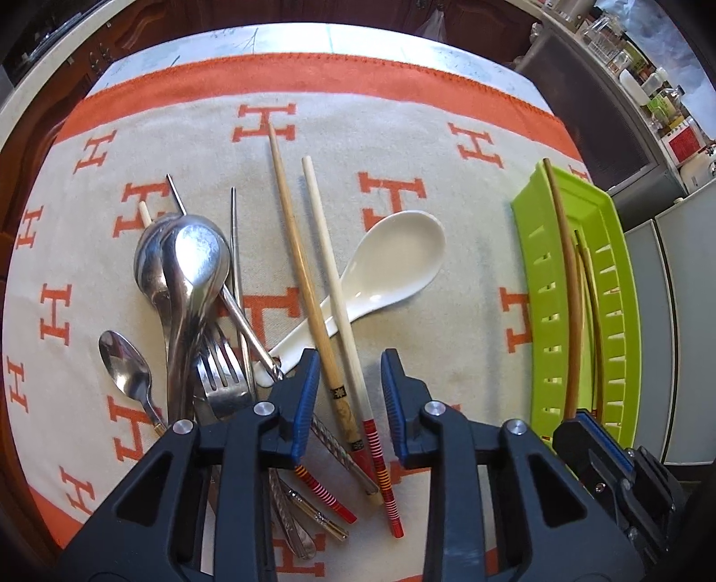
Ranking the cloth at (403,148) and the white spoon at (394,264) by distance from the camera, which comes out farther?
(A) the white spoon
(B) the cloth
B
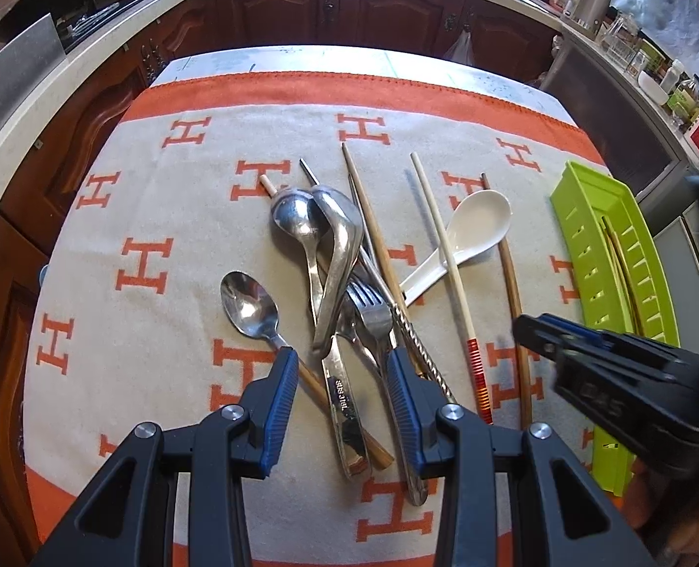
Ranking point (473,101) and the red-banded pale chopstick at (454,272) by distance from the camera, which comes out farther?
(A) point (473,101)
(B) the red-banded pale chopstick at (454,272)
A
